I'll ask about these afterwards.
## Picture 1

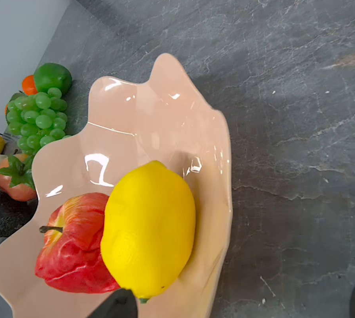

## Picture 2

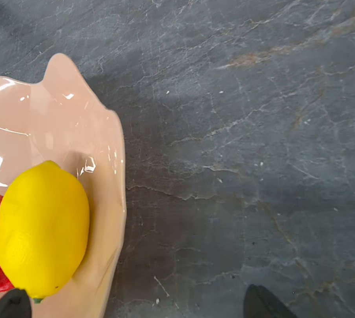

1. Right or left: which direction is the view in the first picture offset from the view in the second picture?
left
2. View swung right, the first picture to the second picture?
yes
